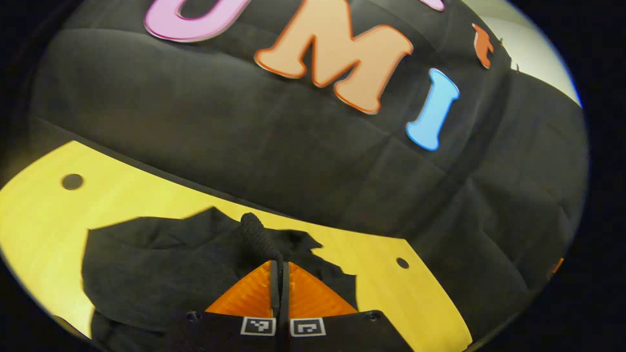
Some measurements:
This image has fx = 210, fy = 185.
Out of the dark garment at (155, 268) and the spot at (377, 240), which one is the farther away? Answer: Looks like the spot at (377, 240).
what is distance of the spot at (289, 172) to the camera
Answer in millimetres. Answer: Approximately 515 mm.
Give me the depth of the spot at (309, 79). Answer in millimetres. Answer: 409 mm.
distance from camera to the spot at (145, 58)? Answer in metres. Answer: I'd estimate 0.259 m.
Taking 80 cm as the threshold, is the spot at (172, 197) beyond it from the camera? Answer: No
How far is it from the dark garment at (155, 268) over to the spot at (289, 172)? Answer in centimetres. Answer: About 39.3 cm, straight-line.
